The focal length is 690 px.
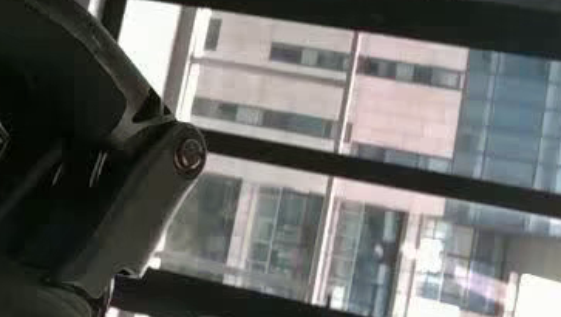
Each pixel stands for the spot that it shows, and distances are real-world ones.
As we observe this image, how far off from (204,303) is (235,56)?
0.891 m

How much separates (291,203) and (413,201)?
41.5 cm

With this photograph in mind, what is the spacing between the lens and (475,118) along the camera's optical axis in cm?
247.6

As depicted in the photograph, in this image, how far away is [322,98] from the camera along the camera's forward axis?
251.0cm

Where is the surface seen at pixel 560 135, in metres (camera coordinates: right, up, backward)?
(0.923, 0.084, -2.455)

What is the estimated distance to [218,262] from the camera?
2.513 m

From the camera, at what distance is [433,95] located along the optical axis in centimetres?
248.6

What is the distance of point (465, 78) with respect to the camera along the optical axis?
248.2 cm

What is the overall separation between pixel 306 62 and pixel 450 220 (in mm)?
730

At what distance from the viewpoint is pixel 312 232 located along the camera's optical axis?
98.15 inches

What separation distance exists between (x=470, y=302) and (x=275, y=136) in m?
0.850

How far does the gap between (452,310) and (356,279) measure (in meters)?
0.324

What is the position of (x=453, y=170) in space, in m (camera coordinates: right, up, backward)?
(0.581, -0.037, -2.480)

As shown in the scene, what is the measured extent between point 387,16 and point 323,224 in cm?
75.4

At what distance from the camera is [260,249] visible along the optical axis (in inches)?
98.59

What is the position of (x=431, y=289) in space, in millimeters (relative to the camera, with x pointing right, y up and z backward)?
(498, -436, -2463)

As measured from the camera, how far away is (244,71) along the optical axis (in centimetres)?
252.8

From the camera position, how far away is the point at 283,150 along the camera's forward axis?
249.6cm
